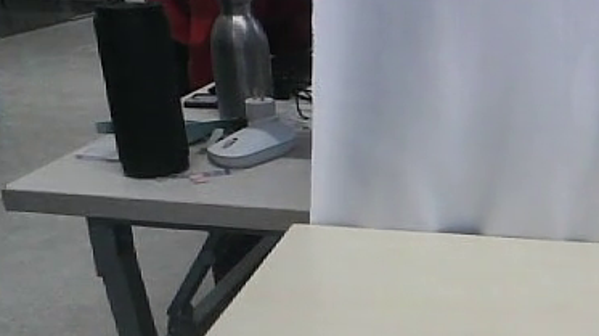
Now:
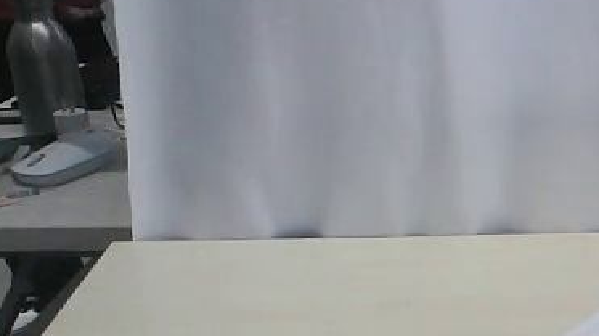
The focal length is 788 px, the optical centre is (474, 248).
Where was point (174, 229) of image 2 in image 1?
[348, 216]
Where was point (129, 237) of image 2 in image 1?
[307, 220]
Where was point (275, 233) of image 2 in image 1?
[440, 228]
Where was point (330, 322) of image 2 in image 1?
[489, 319]
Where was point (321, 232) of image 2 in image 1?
[484, 230]
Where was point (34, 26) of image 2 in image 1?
[235, 19]
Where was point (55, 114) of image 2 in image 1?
[247, 102]
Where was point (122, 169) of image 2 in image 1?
[304, 157]
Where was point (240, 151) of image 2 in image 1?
[414, 147]
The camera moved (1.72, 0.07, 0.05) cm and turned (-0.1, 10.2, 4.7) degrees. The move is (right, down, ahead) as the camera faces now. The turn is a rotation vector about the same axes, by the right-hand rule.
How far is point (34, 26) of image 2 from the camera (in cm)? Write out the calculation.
In image 1: (235, 19)
Lens distortion: too large to triangulate
Depth ≈ 97.5 cm
